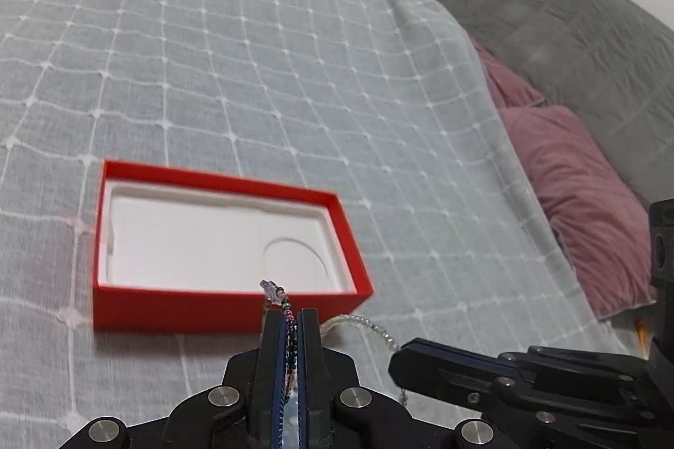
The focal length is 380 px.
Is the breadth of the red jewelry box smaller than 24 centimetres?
yes
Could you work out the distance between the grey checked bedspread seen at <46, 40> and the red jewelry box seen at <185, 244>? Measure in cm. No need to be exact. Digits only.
37
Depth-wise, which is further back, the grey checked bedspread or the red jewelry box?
grey checked bedspread
